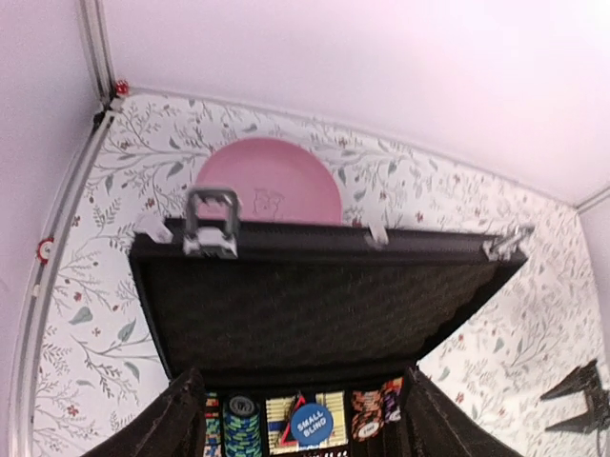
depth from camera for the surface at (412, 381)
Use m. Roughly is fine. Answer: Estimated at 0.08 m.
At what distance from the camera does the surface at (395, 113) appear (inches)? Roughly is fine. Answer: Close to 20 in.
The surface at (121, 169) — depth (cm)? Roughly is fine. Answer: It's roughly 40 cm from the lens.
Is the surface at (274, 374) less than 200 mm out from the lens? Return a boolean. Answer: false
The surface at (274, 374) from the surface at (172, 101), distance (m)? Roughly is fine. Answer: Approximately 0.43 m.
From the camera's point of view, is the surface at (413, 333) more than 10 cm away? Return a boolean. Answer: true
